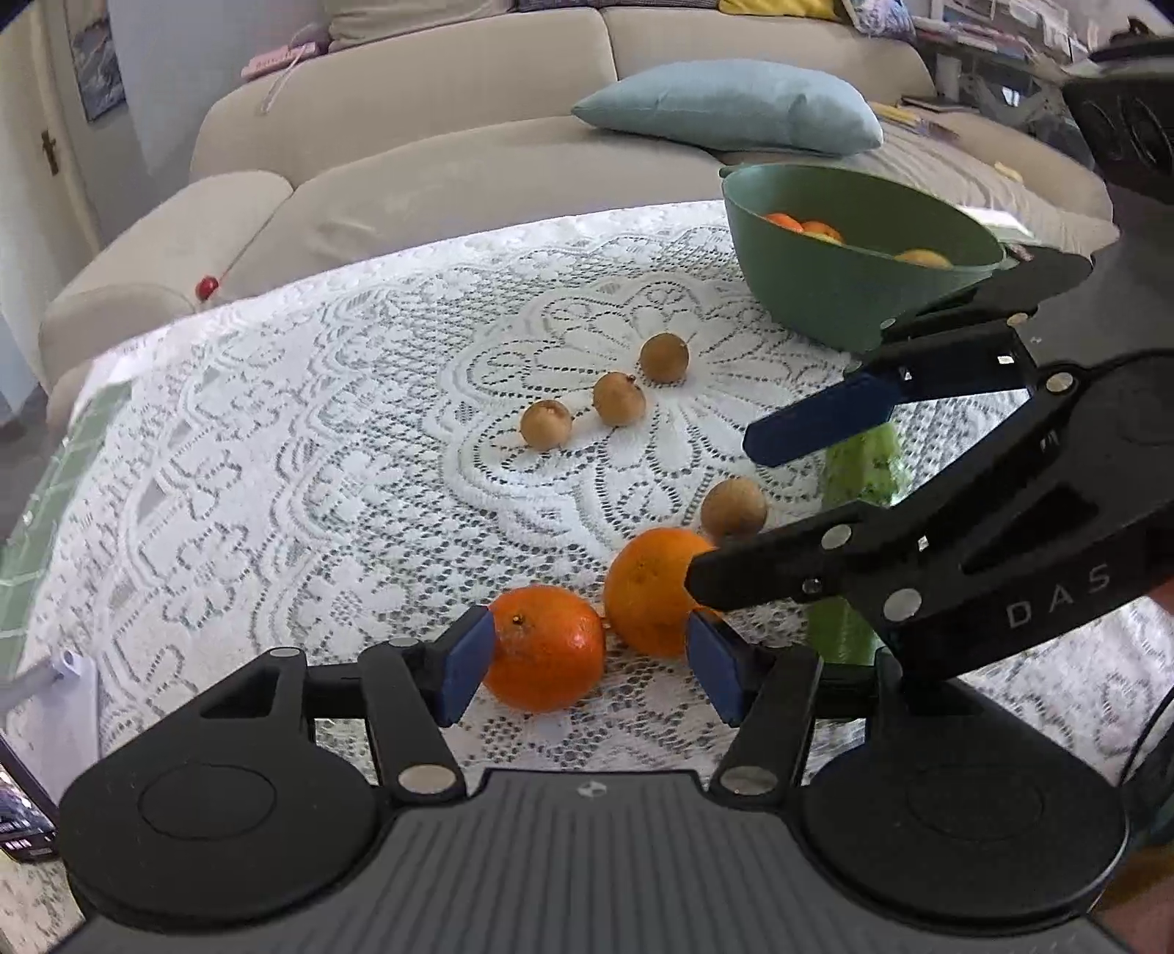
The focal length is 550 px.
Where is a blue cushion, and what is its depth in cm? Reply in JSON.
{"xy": [711, 104], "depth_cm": 62.0}
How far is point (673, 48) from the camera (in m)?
0.952
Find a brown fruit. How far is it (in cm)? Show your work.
Pixel: (662, 356)
Edges: (664, 332), (664, 383)
Size in pixels = 383 - 332 = 51 px
Actual size: about 2.8 cm
Distance from the camera = focal length * actual size / size in pixels = 550 * 2.8 / 51 = 30.2 cm
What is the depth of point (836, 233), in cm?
35.7
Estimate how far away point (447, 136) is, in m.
0.865
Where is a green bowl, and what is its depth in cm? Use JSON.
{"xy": [829, 293], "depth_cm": 27.0}
